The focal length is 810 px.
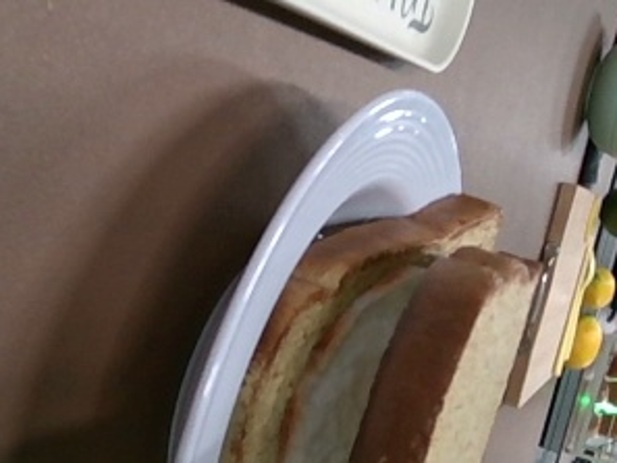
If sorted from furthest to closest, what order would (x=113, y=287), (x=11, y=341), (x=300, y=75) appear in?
1. (x=300, y=75)
2. (x=113, y=287)
3. (x=11, y=341)

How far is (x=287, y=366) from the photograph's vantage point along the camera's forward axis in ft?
0.755

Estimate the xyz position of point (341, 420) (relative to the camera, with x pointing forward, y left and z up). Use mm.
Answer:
(247, -10, -58)

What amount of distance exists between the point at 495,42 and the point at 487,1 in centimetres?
4.2

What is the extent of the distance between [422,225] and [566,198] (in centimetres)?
60.4

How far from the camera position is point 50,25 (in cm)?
15.4

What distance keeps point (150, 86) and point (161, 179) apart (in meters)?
0.024

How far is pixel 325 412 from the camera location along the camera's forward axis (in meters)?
0.242

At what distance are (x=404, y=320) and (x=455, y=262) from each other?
0.027 m

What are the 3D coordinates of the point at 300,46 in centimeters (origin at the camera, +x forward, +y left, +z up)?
(25.1, 0.3, 5.6)

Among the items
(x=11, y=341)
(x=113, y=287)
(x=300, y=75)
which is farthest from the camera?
(x=300, y=75)

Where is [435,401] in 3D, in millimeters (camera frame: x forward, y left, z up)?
(201, -31, -42)

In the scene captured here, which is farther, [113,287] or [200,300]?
[200,300]

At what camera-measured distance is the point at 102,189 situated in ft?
0.589

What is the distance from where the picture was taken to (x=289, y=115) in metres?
0.255

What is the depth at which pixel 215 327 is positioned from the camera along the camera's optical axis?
22.6 centimetres

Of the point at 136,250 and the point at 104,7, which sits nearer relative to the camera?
the point at 104,7

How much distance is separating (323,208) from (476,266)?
0.047 m

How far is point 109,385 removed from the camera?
0.645ft

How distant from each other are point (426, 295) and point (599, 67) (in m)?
0.700

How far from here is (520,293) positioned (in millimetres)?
265

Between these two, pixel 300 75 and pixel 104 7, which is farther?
pixel 300 75

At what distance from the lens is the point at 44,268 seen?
0.549ft
